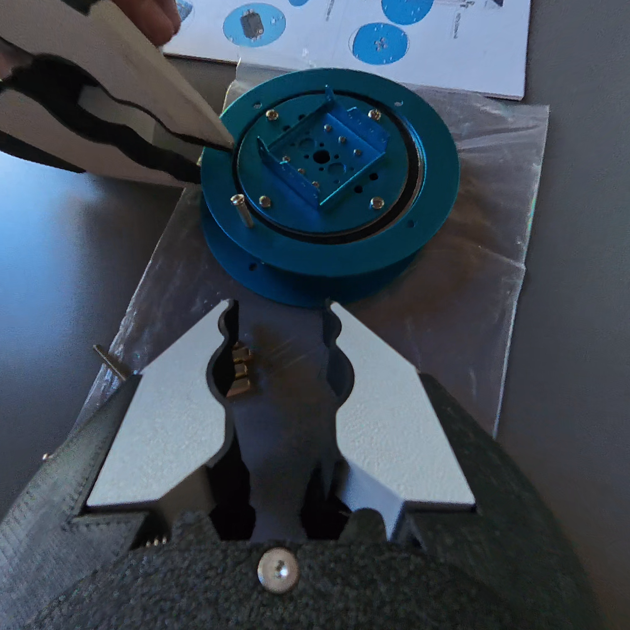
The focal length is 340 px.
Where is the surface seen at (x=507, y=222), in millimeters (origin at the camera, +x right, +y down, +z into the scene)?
(94, -45, 182)

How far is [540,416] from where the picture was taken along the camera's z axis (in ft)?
0.490

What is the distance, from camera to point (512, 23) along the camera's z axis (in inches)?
9.02

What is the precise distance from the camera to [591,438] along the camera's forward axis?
0.147 meters

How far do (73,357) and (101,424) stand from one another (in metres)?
0.100

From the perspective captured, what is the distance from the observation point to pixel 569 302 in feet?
0.551

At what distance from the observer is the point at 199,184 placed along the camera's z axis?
0.557ft

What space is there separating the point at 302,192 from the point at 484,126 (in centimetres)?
11.8

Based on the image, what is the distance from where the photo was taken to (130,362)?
0.488 feet

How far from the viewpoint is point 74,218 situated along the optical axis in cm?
17.4

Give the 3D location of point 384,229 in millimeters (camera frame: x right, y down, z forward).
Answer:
(29, -37, 155)

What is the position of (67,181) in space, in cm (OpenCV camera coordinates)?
(-14.0, -7.4, 18.2)

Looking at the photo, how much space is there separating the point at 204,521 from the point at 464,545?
1.75 inches

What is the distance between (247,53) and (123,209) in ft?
0.416

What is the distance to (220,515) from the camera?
12.9 centimetres

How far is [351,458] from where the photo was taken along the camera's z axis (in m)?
0.069

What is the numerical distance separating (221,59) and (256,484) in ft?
0.802

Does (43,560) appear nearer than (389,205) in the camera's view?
Yes
